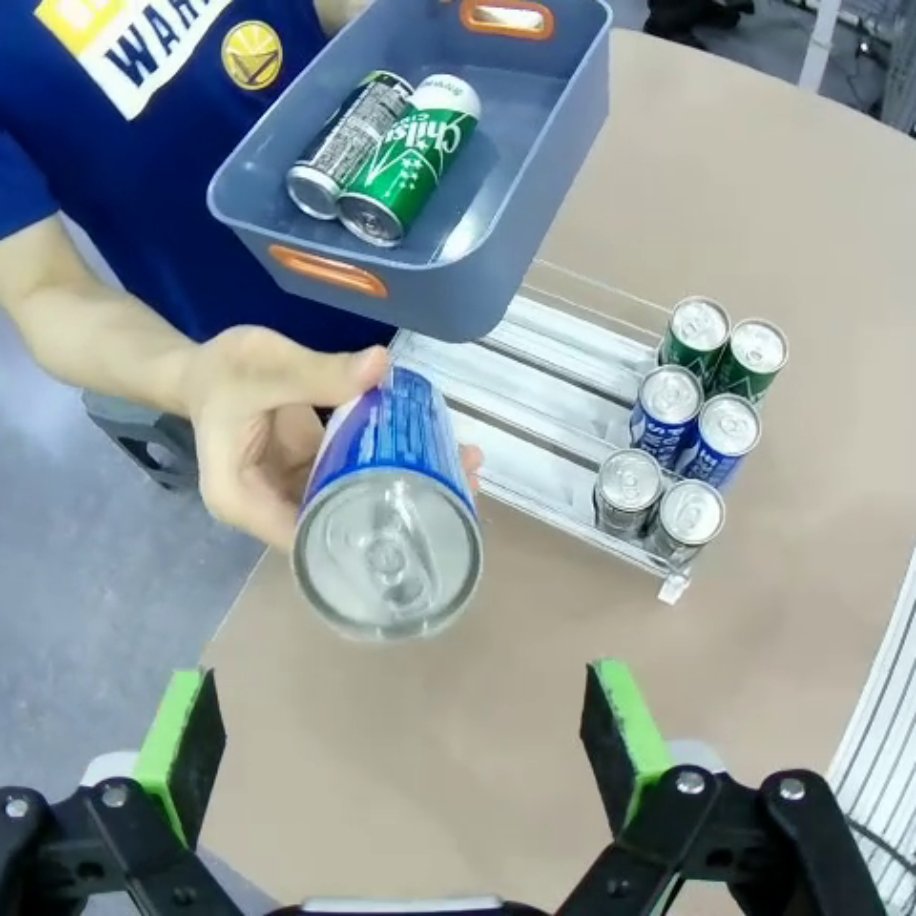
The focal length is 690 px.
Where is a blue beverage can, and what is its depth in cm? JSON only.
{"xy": [670, 392], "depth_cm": 51.8}
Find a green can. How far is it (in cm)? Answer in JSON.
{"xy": [754, 357], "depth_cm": 51.0}
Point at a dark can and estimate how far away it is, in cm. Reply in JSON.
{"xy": [355, 128], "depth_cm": 43.7}
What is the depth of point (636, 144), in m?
0.772
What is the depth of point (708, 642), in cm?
57.9
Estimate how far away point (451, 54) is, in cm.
50.2
